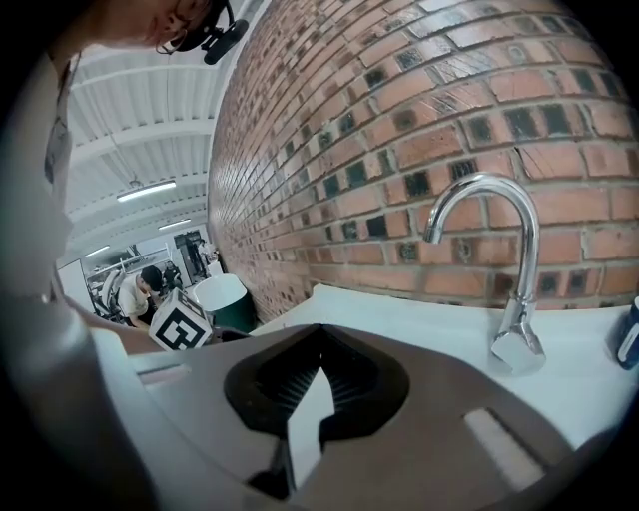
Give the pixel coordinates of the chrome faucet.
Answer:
(529, 255)

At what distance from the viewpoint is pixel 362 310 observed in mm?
366

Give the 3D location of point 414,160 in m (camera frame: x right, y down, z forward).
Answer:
(0.160, -0.158, 0.210)

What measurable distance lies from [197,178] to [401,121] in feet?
13.79

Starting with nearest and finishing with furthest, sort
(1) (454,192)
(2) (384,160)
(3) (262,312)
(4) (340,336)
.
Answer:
(4) (340,336) < (1) (454,192) < (2) (384,160) < (3) (262,312)

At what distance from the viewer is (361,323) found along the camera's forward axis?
35.0cm

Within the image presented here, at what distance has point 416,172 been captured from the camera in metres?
0.21

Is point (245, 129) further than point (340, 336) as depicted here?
Yes

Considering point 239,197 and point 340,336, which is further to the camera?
point 239,197

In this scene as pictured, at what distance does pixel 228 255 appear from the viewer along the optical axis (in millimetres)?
2252

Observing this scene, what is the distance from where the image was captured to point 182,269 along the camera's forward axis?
357.0 centimetres

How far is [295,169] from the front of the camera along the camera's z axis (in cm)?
44.1

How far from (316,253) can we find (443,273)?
0.36 metres

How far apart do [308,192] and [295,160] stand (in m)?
0.12

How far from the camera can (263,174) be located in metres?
0.61

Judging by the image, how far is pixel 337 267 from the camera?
435 mm

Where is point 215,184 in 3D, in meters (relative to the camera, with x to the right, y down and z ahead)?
(-1.482, -0.951, 1.745)

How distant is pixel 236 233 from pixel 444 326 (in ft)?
5.14
